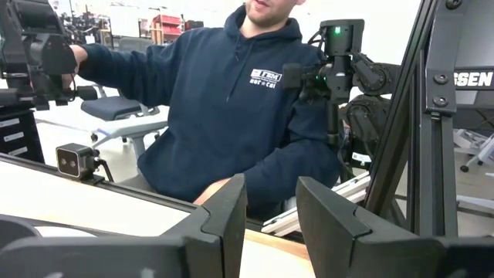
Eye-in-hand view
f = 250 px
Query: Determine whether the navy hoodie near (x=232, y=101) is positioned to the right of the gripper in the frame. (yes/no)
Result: no
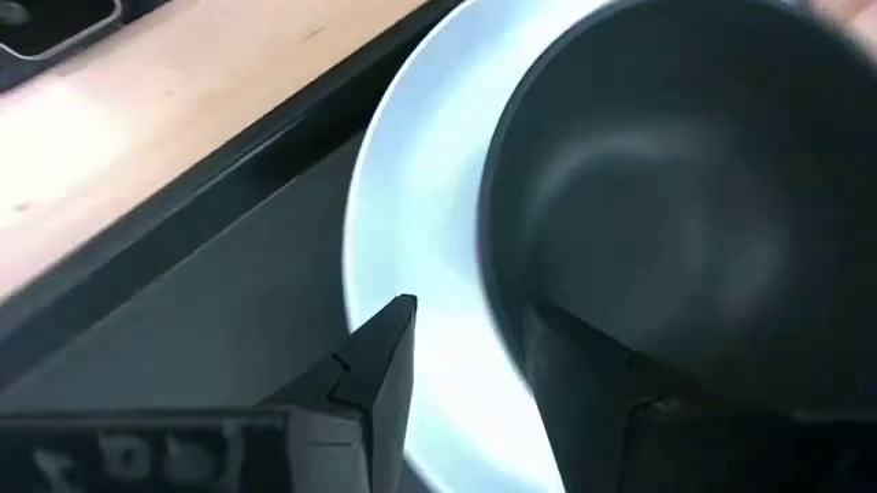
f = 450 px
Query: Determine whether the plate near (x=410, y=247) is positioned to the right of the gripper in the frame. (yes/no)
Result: no
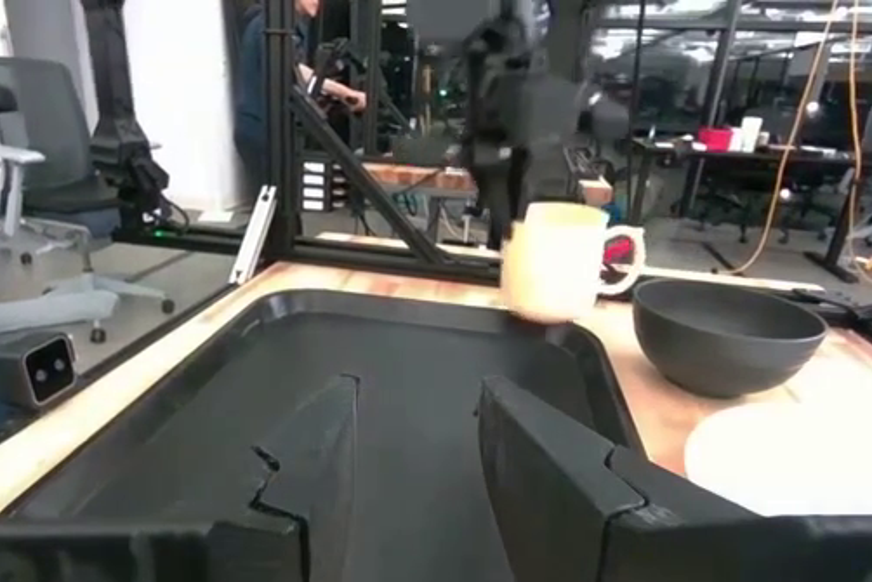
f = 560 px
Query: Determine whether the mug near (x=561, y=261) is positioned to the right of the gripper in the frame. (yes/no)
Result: yes
